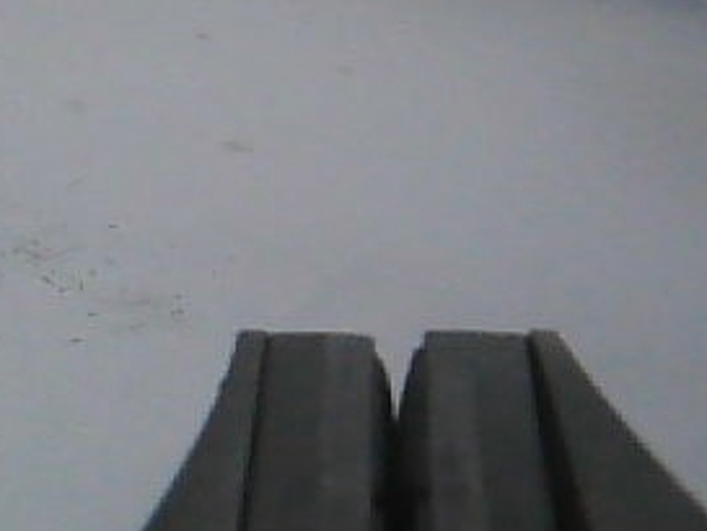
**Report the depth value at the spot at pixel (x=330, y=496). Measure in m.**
The camera is 0.12 m from the spot at pixel (x=330, y=496).

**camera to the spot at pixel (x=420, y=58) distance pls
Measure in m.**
Looks like 2.75 m.

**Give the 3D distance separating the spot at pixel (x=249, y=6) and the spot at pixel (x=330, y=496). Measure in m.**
Close to 2.96 m.

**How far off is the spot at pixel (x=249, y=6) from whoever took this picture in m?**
About 3.00 m from the camera.

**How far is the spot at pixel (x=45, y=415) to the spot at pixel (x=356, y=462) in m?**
About 1.54 m.

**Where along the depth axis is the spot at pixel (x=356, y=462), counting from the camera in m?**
It's roughly 0.12 m from the lens.

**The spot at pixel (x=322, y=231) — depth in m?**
Looks like 2.05 m.

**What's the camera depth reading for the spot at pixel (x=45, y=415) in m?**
Approximately 1.61 m.

